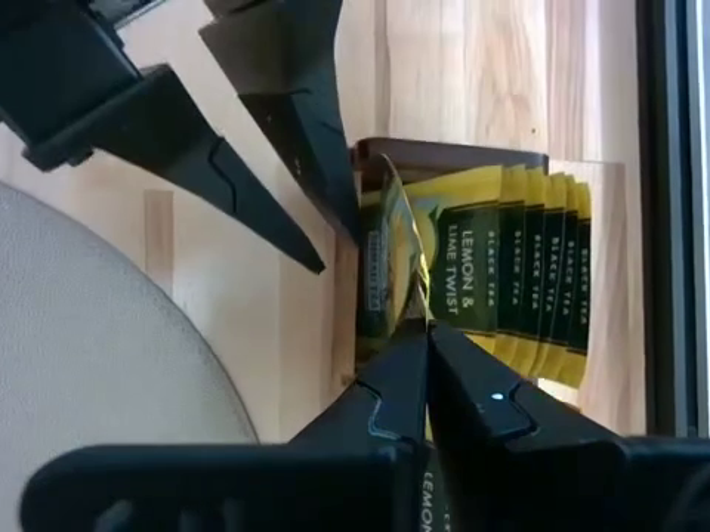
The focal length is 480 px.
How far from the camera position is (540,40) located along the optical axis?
0.237 m

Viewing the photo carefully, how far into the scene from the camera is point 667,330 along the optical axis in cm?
22.8

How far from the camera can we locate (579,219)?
150 mm

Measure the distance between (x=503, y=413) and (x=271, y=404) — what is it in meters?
0.164

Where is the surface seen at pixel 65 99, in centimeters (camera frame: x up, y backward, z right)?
(3.1, -9.2, -5.3)

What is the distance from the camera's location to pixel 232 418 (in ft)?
0.692

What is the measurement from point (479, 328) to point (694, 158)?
0.168 metres

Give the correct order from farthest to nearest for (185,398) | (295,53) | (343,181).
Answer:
(185,398), (343,181), (295,53)

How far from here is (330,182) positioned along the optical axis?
135 mm

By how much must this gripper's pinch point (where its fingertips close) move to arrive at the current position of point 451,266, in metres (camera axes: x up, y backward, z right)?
(0.018, -0.048, 0.014)

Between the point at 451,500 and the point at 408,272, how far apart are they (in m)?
0.059

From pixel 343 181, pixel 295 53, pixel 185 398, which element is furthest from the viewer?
pixel 185 398

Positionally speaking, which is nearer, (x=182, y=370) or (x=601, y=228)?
(x=182, y=370)

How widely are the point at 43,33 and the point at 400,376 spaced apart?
0.086 m

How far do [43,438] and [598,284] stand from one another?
25.8 centimetres

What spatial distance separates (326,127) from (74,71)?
0.057 m

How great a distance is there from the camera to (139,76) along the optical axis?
0.095 metres

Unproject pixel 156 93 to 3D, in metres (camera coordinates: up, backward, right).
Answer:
(0.033, -0.095, -0.038)

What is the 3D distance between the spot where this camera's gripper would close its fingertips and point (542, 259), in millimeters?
63

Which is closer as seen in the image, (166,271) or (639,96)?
(166,271)

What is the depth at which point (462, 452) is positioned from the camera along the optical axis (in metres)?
0.077

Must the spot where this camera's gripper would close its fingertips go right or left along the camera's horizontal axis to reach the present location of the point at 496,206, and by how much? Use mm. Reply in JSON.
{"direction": "right", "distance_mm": 27}

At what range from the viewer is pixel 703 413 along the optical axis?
224 millimetres

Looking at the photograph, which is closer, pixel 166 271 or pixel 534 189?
pixel 534 189

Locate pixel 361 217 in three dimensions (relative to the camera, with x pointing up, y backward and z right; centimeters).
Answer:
(1.6, -15.7, 0.2)

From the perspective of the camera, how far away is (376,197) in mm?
157

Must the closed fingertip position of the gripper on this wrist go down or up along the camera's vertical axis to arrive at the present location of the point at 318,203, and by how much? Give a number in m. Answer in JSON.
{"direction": "up", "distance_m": 0.037}
